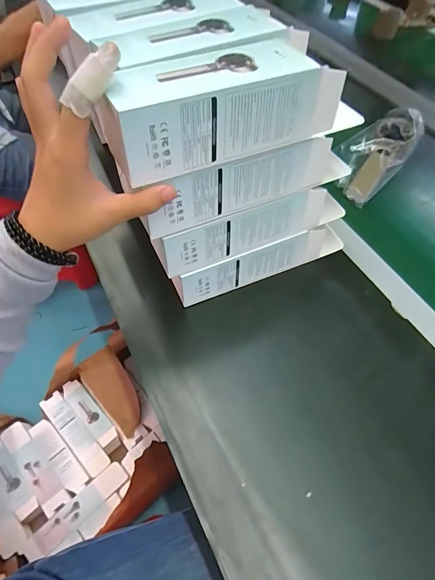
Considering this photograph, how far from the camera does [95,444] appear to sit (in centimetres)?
96.1

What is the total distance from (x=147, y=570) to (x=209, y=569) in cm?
6.9

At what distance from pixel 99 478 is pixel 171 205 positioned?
86.9cm

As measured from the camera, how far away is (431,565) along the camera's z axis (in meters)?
0.292

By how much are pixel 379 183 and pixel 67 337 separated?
1.132 m

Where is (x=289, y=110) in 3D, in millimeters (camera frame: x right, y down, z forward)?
(58, -144, 280)

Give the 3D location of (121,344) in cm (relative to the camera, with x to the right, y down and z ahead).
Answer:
(-28.9, 16.4, 105.2)

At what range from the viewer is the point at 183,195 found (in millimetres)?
293

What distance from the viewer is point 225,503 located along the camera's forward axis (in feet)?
1.025

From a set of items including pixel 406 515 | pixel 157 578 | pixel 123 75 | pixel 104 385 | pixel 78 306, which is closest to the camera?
pixel 123 75

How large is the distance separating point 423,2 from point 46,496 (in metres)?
1.628

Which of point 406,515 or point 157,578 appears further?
point 157,578

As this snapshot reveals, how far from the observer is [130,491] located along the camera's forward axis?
0.804m

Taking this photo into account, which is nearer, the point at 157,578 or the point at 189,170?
the point at 189,170

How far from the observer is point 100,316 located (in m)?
1.295

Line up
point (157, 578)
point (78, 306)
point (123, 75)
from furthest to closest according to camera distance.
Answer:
point (78, 306) → point (157, 578) → point (123, 75)

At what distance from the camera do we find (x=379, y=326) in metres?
0.412

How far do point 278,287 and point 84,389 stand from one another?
0.812 meters

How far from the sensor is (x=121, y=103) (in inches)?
9.33

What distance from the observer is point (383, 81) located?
37.88 inches

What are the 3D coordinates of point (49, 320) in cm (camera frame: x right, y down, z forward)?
(-60.9, 10.9, 126.8)

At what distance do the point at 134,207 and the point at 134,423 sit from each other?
857mm

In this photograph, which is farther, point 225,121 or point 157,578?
point 157,578
